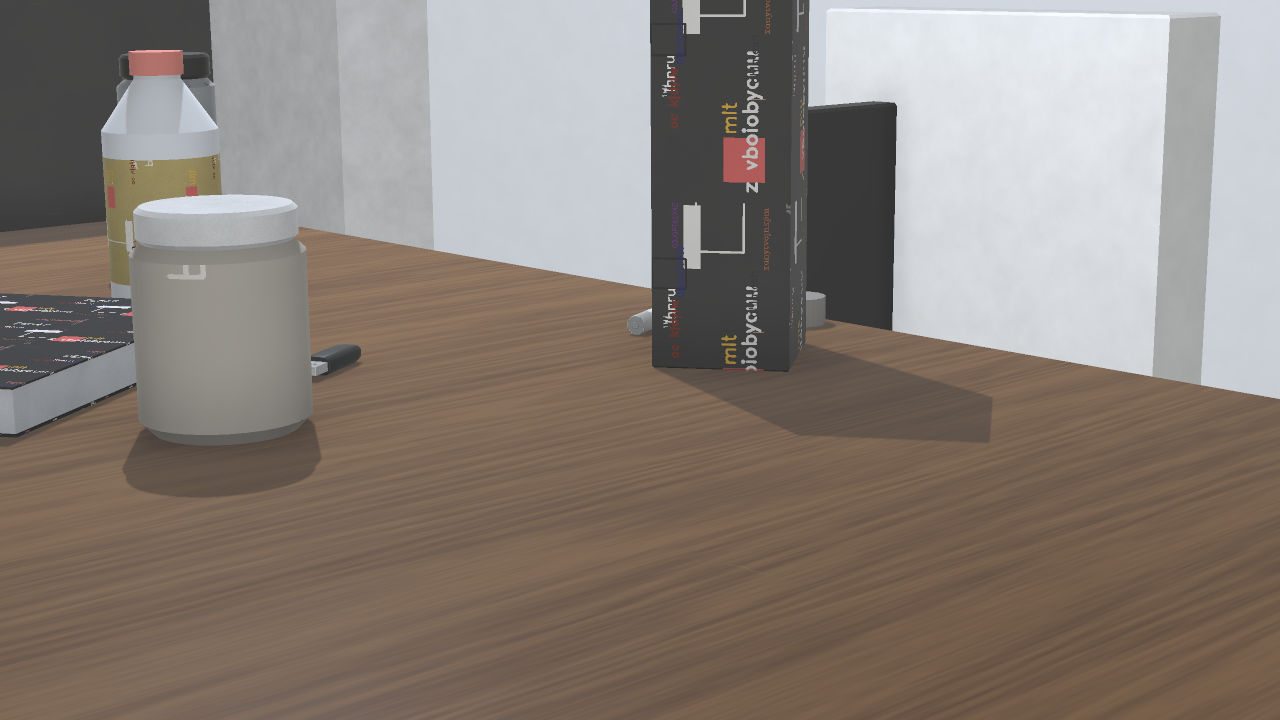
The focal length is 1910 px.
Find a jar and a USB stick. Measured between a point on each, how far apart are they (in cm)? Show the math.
Jar: at (220, 319), depth ≈ 77.2 cm
USB stick: at (334, 358), depth ≈ 92.1 cm
Difference in the image plane ≈ 2.7 cm
Depth difference = 92.1 - 77.2 = 14.9 cm
Straight-line distance = √(difference in the image plane² + depth difference²) = √(2.7² + 14.9²) = 15.1 cm
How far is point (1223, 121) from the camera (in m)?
4.10
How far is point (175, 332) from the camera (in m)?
0.77
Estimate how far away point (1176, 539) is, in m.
0.65
